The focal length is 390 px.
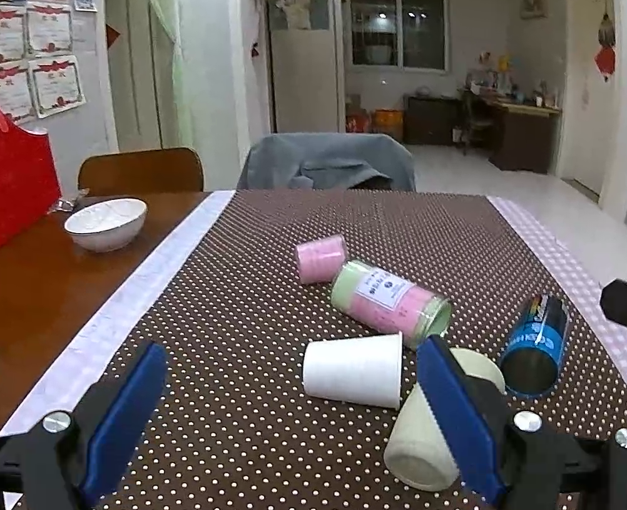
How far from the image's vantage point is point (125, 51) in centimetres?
195.5

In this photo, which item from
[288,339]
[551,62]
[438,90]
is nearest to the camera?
[288,339]

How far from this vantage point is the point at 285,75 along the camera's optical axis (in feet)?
11.808

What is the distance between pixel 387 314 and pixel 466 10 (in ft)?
17.275

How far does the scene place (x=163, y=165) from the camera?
1056 millimetres

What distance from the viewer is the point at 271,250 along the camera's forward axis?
631mm

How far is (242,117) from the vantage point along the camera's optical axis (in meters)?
2.335

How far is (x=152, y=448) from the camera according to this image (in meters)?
0.290

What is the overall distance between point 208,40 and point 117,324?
221.8 cm

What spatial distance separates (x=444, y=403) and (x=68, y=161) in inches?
58.05

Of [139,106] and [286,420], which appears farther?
[139,106]

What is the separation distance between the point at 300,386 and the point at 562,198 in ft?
11.645

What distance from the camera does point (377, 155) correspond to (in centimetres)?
108.6

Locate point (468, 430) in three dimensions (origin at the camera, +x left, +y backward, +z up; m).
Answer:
(-0.037, -0.079, -0.041)

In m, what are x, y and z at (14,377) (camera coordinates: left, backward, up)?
(0.355, -0.342, -0.152)

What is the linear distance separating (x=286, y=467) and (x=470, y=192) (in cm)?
314.3

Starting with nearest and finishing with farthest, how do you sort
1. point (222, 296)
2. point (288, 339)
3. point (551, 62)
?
1. point (288, 339)
2. point (222, 296)
3. point (551, 62)

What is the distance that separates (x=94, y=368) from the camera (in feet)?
1.226

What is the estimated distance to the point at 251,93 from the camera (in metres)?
2.430

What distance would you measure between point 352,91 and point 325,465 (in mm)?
5018

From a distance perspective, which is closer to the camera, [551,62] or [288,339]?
[288,339]

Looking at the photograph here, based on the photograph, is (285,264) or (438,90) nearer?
(285,264)

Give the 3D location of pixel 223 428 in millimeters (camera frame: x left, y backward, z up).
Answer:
(80, -320, -159)
